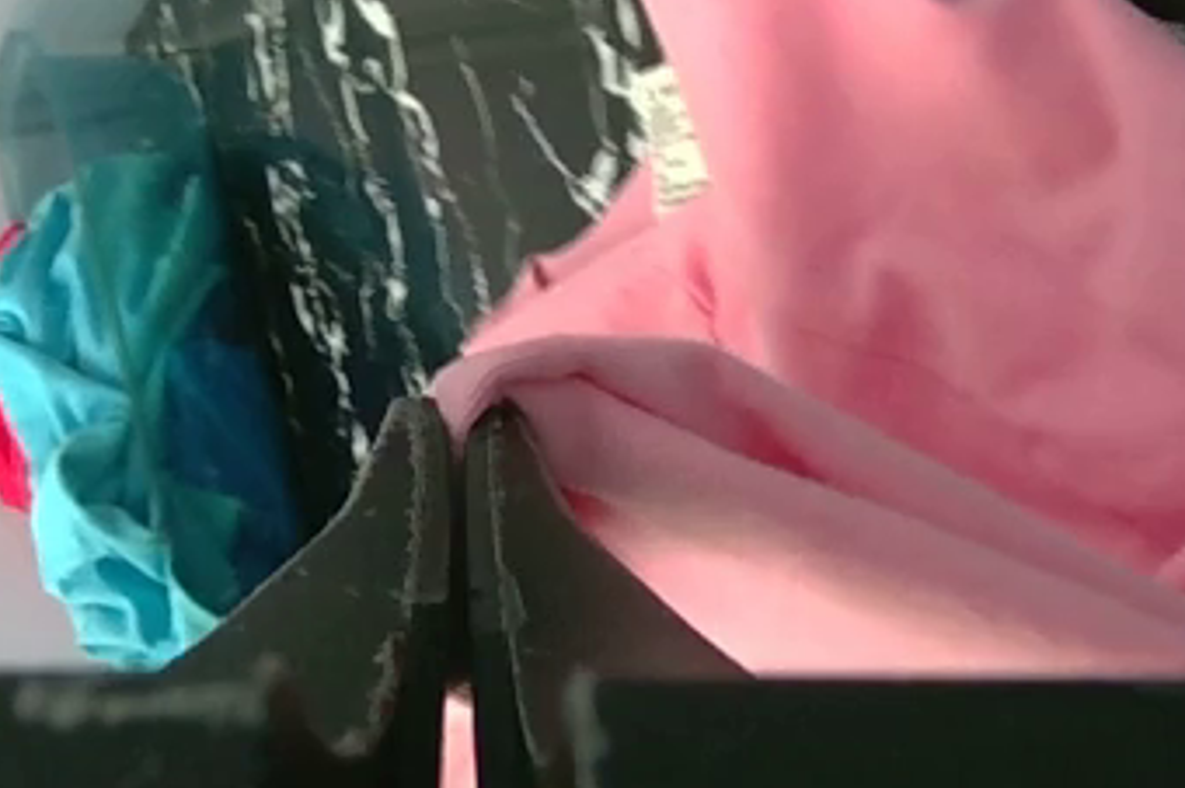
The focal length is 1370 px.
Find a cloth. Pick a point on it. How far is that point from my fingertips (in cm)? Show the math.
Where the fingertips would meet: pixel (461, 434), depth ≈ 14.9 cm
Cloth: pixel (141, 423), depth ≈ 63.1 cm
Forward = object depth - fingertip depth = 63.1 - 14.9 = 48.2 cm
Right of the fingertips ≈ -15.4 cm
Down from the fingertips ≈ 5.8 cm
Total distance = √(forward² + right² + down²) = √(48.2² + (-15.4)² + 5.8²) = 50.9 cm
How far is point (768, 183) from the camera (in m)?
0.263
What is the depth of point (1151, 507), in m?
0.211
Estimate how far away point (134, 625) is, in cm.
62.7
